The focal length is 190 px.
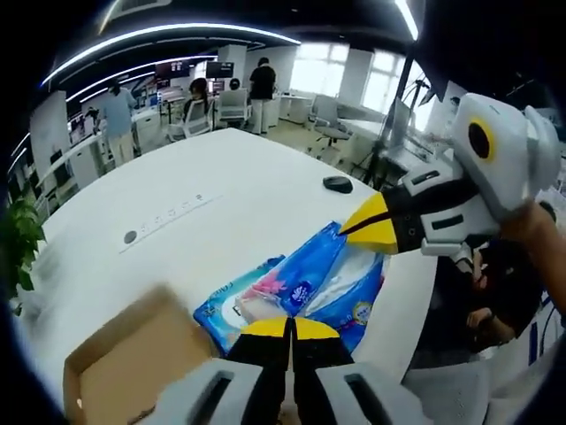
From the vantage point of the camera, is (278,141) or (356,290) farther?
(278,141)

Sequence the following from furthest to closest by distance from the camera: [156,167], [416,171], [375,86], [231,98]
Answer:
[375,86] > [231,98] > [156,167] > [416,171]

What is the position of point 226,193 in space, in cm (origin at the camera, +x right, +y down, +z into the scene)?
(-17.6, -10.1, 47.6)

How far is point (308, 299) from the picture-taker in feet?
0.42

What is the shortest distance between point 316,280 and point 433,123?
4.08m

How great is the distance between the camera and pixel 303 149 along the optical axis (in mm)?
2786

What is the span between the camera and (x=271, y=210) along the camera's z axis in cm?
44.9

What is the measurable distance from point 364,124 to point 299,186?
1990mm

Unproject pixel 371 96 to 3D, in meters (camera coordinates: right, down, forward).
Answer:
(1.736, -2.915, 3.007)

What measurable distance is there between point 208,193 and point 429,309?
629 mm

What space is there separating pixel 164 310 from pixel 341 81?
477.8 centimetres

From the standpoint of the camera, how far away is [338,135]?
2.34 meters

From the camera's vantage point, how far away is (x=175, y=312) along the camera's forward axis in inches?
8.95

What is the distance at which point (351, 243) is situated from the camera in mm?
144

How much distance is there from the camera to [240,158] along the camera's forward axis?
643 millimetres

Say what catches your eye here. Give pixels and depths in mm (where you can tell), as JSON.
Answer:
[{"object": "blue plastic tissue pack", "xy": [310, 276], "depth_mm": 137}, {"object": "black mouse", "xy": [338, 184], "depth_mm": 552}, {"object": "open cardboard shoe box", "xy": [119, 372]}, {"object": "white table", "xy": [220, 177], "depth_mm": 531}]

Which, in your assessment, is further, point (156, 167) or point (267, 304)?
point (156, 167)

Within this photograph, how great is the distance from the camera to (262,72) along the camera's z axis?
2118 millimetres
